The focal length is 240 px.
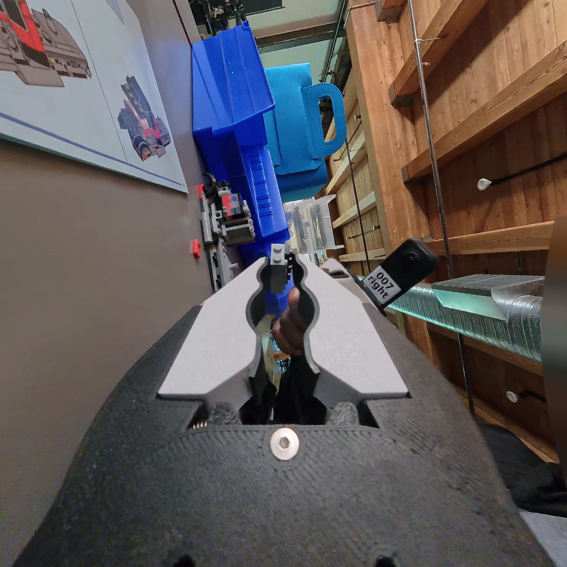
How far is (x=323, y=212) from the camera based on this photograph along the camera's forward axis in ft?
6.395

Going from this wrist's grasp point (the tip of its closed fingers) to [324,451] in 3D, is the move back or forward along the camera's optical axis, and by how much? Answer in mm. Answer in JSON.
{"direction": "back", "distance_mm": 103}

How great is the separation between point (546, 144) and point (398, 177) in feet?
6.103

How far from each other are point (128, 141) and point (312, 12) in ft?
18.895

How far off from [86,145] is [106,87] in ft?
0.159

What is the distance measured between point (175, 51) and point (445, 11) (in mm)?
3848

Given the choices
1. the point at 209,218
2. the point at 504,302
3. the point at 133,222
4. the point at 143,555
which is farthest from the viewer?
the point at 504,302

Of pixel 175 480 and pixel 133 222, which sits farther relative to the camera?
pixel 133 222

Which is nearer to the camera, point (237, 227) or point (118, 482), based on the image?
point (118, 482)

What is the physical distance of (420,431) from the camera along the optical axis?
0.183 feet

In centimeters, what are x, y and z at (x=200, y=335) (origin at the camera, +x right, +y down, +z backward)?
(-2.9, 1.8, -8.1)

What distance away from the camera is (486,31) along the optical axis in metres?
2.414

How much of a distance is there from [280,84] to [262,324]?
63.0 cm

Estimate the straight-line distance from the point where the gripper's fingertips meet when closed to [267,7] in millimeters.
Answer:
5299

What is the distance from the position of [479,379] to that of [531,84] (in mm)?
3468

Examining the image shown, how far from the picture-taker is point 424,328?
404.1 cm

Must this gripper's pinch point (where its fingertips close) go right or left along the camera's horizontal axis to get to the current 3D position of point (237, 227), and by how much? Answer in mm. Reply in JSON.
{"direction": "left", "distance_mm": 48}

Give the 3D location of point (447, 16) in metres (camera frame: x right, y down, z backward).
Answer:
(1.707, -2.787, -2.480)

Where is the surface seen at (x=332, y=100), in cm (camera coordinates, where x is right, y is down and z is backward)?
(12.9, -48.1, -62.7)

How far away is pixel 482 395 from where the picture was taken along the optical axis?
3464mm

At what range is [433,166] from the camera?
2.689m

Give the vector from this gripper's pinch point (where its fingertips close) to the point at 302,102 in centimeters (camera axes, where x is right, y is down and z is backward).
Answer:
(5.0, -46.8, -48.2)

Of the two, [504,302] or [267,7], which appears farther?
[267,7]

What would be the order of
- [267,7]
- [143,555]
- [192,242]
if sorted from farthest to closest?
[267,7]
[192,242]
[143,555]

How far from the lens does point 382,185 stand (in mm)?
3844

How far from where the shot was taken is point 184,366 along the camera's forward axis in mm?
71

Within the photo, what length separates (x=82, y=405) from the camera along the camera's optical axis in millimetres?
73
